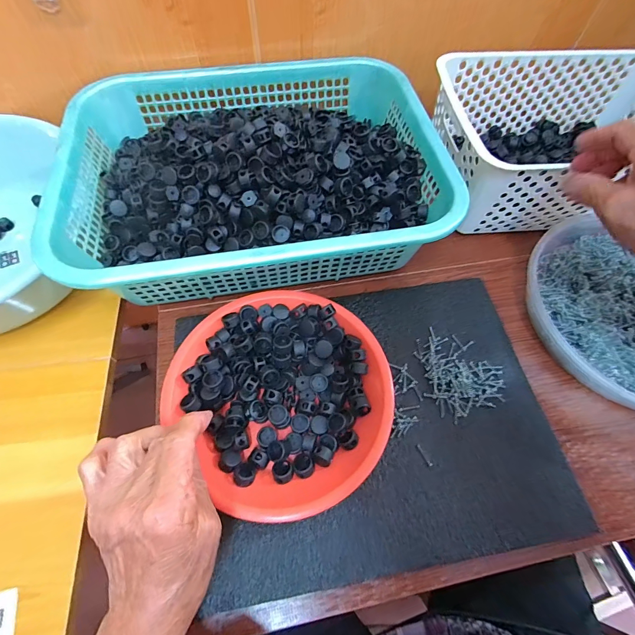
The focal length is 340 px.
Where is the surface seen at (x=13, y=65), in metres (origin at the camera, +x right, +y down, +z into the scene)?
(-0.363, -0.301, 0.405)

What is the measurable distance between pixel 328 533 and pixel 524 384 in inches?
8.90

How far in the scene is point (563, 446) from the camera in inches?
12.25

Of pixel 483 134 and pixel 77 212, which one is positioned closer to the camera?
pixel 77 212

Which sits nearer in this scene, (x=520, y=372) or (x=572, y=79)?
(x=520, y=372)

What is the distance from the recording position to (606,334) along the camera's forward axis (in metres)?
0.33

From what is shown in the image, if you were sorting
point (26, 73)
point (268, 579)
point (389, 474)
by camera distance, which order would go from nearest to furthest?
point (268, 579) → point (389, 474) → point (26, 73)

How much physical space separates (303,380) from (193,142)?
26.1 cm

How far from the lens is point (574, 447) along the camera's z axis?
31.3 cm

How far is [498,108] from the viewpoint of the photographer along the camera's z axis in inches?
18.18

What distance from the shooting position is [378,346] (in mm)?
316

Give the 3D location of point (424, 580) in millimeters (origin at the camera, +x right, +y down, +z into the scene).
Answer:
(83, 204, 264)

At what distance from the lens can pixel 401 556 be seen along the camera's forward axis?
263 mm

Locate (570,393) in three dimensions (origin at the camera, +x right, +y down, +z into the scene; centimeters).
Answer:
(25.1, 7.5, 33.6)

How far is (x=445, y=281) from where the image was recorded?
1.279 feet

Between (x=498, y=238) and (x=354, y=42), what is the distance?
30.9 centimetres

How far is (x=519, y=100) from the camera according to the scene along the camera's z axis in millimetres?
457

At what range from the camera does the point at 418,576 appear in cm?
26.5

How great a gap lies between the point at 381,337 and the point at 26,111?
1.770ft

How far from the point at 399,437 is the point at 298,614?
0.508 feet

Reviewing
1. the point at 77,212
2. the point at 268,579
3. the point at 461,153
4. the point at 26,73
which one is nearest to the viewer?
the point at 268,579

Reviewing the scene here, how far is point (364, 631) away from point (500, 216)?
1.668 ft

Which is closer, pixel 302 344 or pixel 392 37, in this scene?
pixel 302 344
